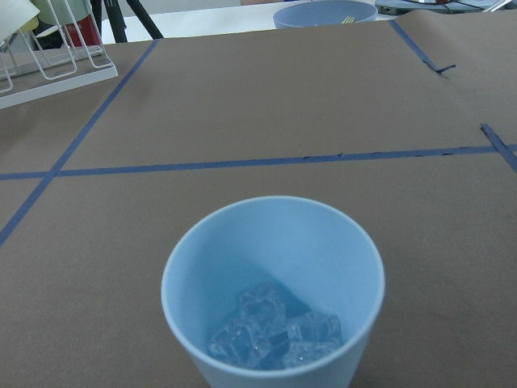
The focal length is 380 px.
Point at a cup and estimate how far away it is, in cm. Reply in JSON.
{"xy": [296, 242], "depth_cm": 17.0}
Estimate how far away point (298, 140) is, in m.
0.361
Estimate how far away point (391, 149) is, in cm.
33.4
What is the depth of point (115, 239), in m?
0.278
